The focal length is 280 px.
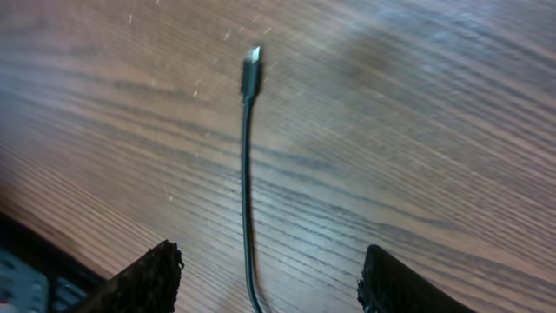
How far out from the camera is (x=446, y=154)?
0.148 meters

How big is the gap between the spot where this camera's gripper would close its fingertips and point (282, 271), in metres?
0.117

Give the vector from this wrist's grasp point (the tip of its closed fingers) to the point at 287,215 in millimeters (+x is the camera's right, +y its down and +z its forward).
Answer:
(8, 5, 92)

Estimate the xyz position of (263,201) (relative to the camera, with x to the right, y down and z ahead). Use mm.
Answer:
(-8, 31, 189)

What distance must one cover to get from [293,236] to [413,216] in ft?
0.250

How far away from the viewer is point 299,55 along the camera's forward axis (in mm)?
156

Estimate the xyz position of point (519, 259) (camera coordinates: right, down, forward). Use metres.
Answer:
(0.133, 0.057, 0.152)

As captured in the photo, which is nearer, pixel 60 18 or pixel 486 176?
pixel 486 176

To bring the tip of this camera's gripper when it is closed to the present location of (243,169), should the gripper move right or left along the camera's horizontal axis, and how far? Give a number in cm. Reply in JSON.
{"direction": "left", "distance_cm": 2.1}

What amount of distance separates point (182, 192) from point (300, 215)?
0.292 feet

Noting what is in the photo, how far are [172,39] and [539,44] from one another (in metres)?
0.191

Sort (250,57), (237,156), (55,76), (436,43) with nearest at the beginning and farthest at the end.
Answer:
(436,43) → (250,57) → (237,156) → (55,76)

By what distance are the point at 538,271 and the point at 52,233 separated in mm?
381

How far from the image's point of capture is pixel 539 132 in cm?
13.3

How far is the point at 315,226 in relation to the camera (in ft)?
0.600

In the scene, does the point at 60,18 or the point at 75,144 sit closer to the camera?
the point at 60,18

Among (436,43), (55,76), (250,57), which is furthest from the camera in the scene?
(55,76)

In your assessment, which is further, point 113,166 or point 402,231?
point 113,166

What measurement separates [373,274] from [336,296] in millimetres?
124

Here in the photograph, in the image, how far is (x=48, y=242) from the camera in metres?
0.278

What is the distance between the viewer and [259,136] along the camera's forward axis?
0.178 m

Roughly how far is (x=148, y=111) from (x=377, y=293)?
7.12 inches

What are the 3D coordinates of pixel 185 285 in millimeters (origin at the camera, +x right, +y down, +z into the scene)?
(-76, 110, 236)

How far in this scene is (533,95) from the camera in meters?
0.130

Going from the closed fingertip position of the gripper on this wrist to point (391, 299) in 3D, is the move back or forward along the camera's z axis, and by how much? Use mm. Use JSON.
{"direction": "back", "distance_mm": 20}

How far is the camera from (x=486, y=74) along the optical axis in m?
0.133

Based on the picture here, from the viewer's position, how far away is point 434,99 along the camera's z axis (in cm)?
14.2
